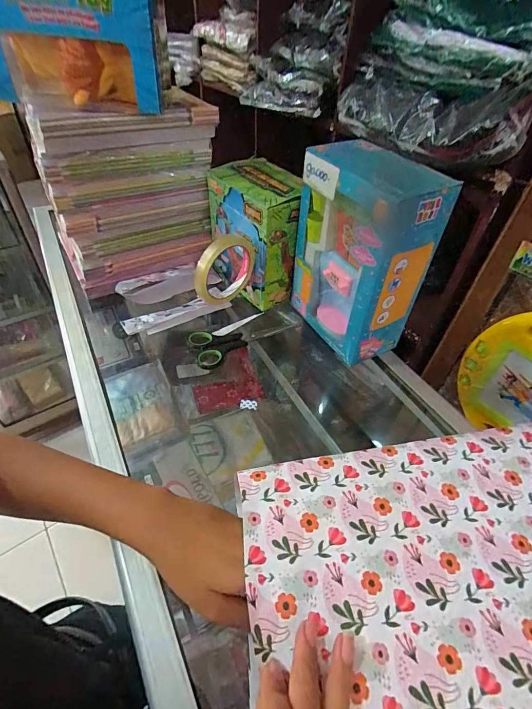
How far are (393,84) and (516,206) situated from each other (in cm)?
27.3

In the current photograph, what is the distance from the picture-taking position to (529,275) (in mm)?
497

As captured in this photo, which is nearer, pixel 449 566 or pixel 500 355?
pixel 449 566

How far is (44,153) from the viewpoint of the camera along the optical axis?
0.40 meters

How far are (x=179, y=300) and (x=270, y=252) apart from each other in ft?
0.55

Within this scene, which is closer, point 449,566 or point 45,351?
point 449,566

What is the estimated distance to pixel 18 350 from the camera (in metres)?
1.17

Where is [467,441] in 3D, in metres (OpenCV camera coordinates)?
(0.181, 0.078, 0.316)

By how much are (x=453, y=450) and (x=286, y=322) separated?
831 millimetres

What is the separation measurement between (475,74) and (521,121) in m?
0.12

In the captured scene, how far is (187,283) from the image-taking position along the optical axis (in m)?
0.54

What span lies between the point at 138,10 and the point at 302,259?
0.956 ft

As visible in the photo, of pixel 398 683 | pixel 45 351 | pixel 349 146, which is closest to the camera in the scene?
pixel 398 683

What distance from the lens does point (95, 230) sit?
1.543ft

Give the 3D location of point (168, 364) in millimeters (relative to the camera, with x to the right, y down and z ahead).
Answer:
(-198, 20, 712)

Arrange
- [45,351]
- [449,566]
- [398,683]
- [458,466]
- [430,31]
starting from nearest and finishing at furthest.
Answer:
[398,683] < [449,566] < [458,466] < [430,31] < [45,351]

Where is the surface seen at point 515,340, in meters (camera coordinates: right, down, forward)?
(0.381, -0.021, 0.536)

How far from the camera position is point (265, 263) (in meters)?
0.47

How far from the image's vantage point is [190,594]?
0.24 m

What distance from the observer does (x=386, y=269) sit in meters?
0.35

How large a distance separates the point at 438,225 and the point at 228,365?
472 millimetres

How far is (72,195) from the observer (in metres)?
0.43

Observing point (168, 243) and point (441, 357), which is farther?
point (441, 357)
